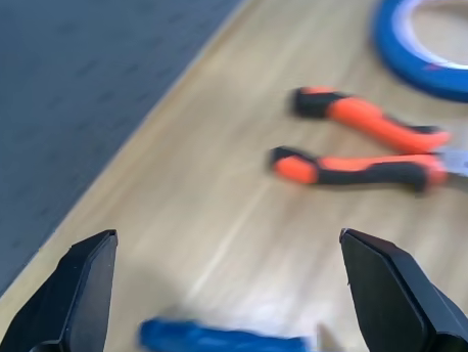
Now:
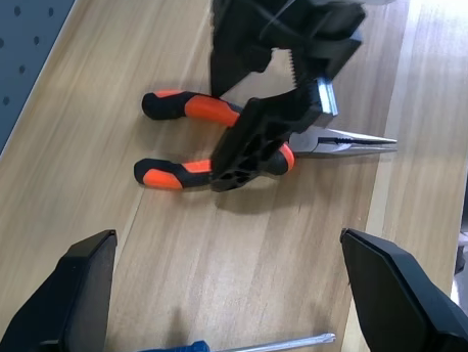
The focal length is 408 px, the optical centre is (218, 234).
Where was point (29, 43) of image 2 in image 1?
[199, 24]
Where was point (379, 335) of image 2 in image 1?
on the gripper
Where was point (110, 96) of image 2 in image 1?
[258, 87]
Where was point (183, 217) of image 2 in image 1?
[307, 212]
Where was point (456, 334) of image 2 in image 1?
on the gripper
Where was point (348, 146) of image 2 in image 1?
out of view
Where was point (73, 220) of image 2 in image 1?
[197, 192]
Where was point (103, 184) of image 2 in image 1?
[234, 165]
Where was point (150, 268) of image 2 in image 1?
[263, 255]
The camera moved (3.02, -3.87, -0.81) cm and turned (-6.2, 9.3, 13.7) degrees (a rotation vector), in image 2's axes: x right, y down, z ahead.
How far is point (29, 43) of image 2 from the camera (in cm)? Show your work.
Same point in image 1: (199, 24)
Lens distortion: small
Without the rotation = (199, 24) rotated by (6.2, -9.3, -13.7) degrees = (68, -23)
Parallax in y = -23 - 43 = -66 px
Pixels from centre = -23 - 234 = -257 px
Depth = (focal length × move down - pixels from centre × move ahead) / parallax = (408 × (-3.87) - (-257) × (-0.81)) / (-66) = (-1578.96 - 208.17) / (-66) = -1787.13 / (-66) = 27.1 cm
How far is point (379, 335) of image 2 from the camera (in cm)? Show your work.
Same point in image 1: it moves with the camera, so can't triangulate
Estimated depth ≈ 10.8 cm
